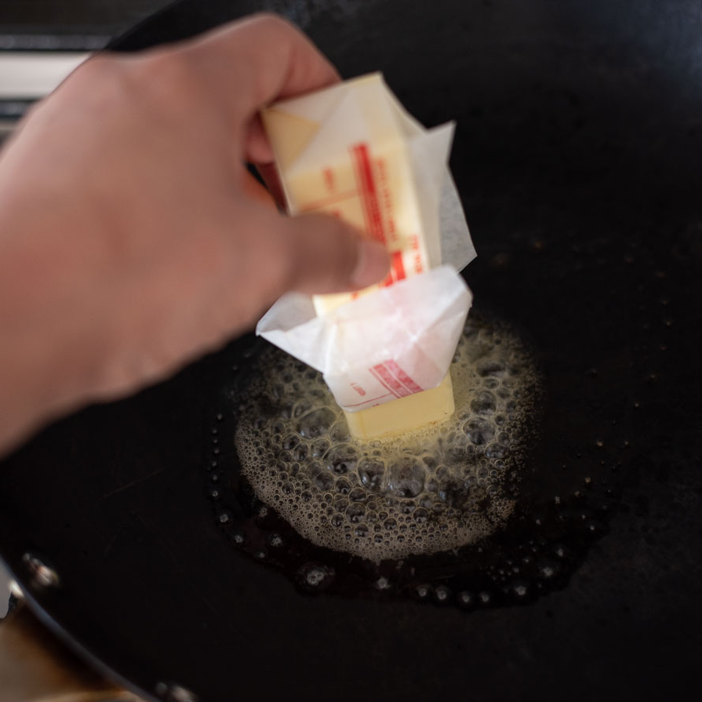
Estimate the butter at (372,200)'s real width, not how big it looks in the image. Answer in cm. No need to be exact.
4 centimetres.
